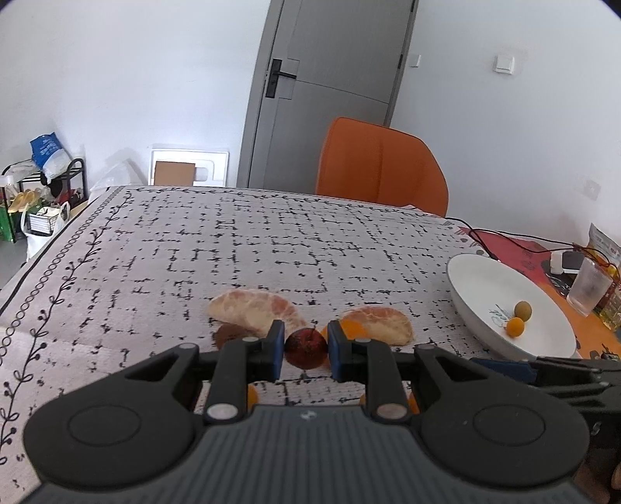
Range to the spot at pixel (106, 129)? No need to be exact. 1.3 m
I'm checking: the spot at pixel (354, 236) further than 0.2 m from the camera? Yes
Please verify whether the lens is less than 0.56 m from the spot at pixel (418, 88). No
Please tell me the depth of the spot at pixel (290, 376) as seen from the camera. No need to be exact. 0.2 m
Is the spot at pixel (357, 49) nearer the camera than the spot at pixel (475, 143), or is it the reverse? The spot at pixel (475, 143)
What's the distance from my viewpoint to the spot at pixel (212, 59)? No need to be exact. 1.2 m
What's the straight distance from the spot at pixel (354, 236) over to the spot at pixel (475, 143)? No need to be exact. 1.0 m
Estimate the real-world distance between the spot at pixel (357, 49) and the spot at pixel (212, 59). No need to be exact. 0.8 m
